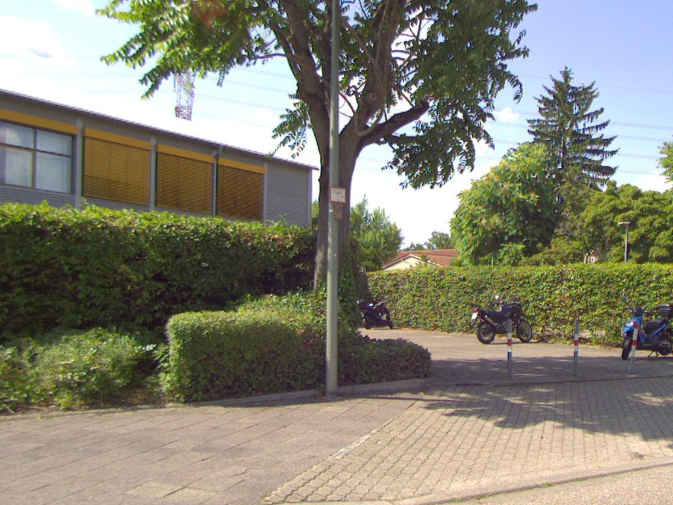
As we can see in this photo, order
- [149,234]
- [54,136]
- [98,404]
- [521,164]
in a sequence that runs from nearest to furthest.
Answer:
[98,404]
[149,234]
[54,136]
[521,164]

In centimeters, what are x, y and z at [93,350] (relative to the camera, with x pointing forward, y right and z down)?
(811, -288, 114)

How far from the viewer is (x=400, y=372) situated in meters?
9.18

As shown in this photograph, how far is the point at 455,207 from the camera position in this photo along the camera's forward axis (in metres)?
34.9

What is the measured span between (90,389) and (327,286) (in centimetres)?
306

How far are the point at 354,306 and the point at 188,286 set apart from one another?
261 centimetres

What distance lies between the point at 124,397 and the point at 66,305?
6.98 feet

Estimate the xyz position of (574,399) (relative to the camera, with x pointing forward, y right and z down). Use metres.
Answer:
(8.35, 3.25, 1.92)

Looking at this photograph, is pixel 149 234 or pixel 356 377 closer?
pixel 356 377

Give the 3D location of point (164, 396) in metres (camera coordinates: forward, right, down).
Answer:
(8.00, -2.04, 1.68)

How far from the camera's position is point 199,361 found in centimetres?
816

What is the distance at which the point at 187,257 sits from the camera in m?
10.0

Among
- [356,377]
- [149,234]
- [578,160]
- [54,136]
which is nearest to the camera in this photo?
[356,377]

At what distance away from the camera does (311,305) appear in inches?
353

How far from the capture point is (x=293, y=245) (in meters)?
10.9

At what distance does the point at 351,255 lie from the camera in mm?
11717

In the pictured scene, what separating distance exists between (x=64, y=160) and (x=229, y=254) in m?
15.7

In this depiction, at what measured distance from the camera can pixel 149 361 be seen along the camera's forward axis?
30.5 feet

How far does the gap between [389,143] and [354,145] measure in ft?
2.31

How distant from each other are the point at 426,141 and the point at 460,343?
6.70 metres

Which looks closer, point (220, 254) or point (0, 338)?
point (0, 338)

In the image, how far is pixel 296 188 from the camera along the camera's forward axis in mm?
31192
